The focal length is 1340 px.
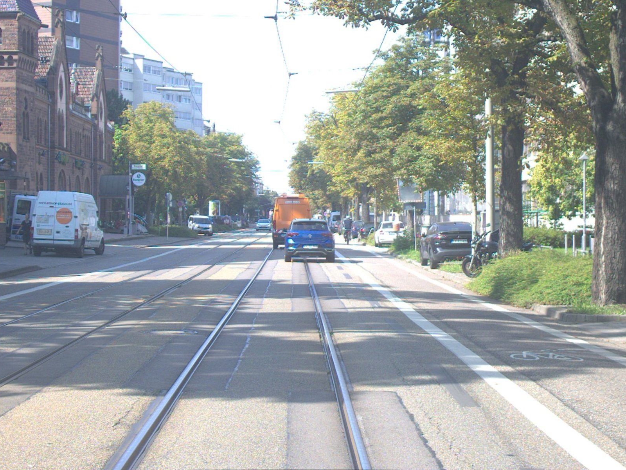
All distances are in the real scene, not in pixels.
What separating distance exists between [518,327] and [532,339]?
232 centimetres

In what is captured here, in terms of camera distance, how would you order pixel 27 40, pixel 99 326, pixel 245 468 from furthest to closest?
1. pixel 27 40
2. pixel 99 326
3. pixel 245 468

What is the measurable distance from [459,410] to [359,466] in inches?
102

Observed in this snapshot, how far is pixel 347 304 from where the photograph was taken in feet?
76.9

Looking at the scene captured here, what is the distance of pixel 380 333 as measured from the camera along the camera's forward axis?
687 inches

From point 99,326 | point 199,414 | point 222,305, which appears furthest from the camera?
point 222,305

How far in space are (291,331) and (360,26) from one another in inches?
596

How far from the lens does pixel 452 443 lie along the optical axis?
29.6 ft

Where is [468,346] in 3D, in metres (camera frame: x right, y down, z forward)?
(1.82, 1.31, 15.79)

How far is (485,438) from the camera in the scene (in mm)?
9325

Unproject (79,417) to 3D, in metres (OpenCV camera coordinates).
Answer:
(-1.75, 1.36, 10.02)

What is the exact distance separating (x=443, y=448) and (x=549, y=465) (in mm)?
784

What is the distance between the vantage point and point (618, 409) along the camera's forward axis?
11.0 metres

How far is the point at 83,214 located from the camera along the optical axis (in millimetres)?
52545

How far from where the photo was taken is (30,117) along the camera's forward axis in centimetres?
7083

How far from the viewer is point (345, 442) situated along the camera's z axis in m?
9.12

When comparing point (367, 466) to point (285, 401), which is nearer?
point (367, 466)

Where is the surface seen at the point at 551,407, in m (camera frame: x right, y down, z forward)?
(1.95, 1.40, 11.02)

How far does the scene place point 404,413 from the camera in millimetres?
10428

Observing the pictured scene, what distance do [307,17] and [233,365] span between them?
18.9 metres

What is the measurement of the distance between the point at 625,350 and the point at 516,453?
8048mm

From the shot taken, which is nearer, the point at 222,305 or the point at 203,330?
the point at 203,330

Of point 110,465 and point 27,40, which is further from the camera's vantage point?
point 27,40
